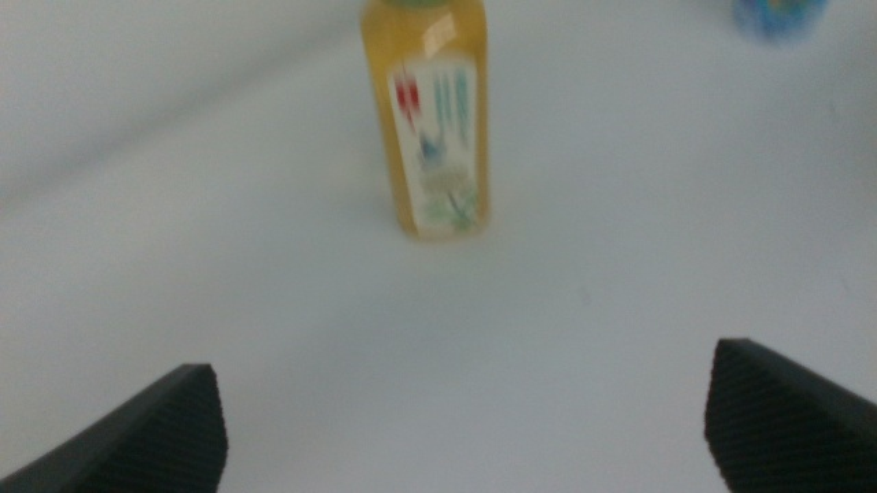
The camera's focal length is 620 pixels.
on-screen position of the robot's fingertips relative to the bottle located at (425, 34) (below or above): below
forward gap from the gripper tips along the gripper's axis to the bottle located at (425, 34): 8.0 in
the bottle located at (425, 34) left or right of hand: left
